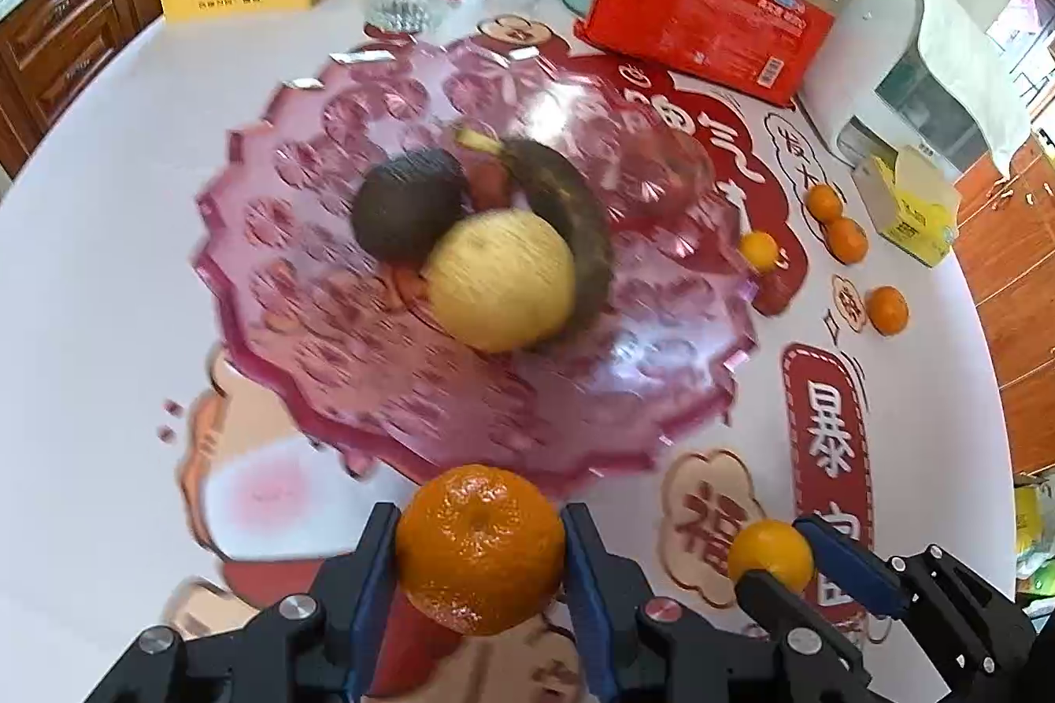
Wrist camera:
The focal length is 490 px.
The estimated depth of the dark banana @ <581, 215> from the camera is 25 cm.
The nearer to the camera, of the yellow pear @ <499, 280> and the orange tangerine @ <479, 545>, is the orange tangerine.
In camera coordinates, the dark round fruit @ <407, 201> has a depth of 22 cm.
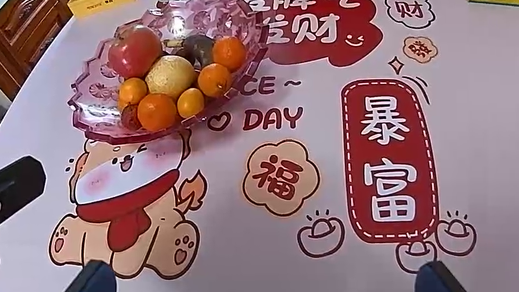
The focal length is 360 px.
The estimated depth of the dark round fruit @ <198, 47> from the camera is 46 cm.
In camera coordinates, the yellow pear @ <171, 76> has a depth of 40 cm.
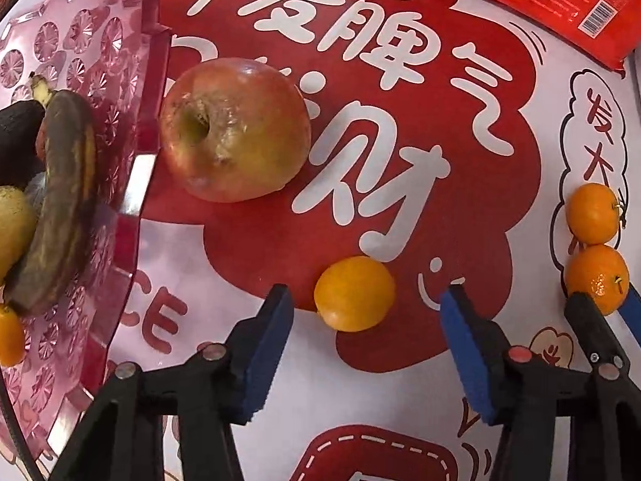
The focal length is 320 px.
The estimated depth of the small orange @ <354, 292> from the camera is 12 cm.
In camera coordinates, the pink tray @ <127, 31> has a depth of 11 cm.
